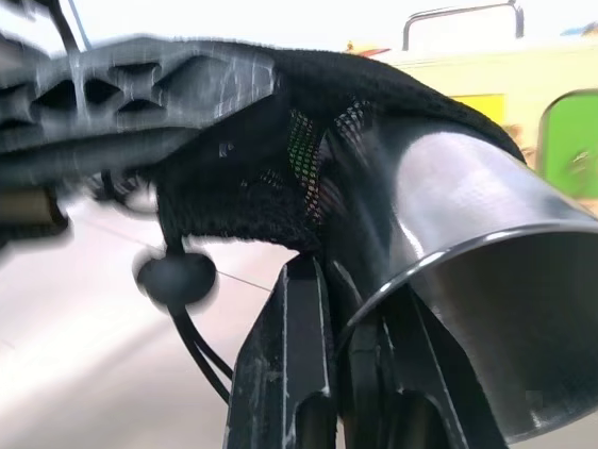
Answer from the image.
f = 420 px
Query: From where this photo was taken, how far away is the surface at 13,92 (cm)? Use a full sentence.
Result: The depth of the surface at 13,92 is 7.5 cm.
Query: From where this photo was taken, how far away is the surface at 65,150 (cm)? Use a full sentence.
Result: The depth of the surface at 65,150 is 7.6 cm.
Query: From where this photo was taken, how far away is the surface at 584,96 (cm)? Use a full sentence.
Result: The depth of the surface at 584,96 is 25.6 cm.
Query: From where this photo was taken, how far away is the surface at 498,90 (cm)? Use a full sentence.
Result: The depth of the surface at 498,90 is 28.0 cm.
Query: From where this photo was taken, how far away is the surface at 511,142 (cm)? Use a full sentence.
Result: The depth of the surface at 511,142 is 9.2 cm.
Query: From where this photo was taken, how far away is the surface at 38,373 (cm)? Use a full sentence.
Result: The depth of the surface at 38,373 is 26.4 cm.
